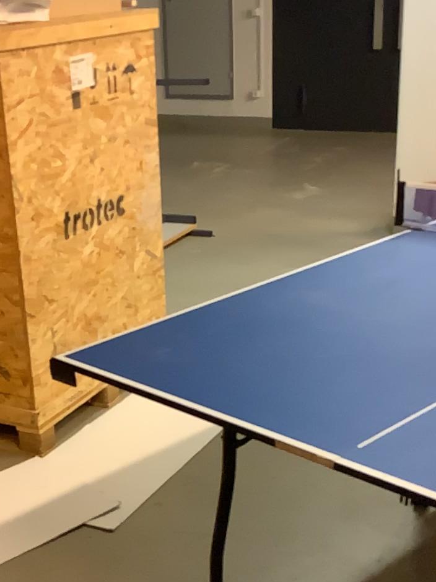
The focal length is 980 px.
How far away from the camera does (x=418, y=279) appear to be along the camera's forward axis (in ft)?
8.25

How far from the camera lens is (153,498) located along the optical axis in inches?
118

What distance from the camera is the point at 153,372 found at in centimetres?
200

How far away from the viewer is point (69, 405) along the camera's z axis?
3464 mm

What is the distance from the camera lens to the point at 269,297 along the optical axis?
2.39m

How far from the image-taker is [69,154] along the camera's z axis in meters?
3.30

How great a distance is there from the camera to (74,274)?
3410mm

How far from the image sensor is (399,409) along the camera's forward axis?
176cm

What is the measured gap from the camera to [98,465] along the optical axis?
3.16 metres

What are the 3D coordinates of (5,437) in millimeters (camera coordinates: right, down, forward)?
(-754, 518, 3405)

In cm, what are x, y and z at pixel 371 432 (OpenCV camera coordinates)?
(26, 24, 168)
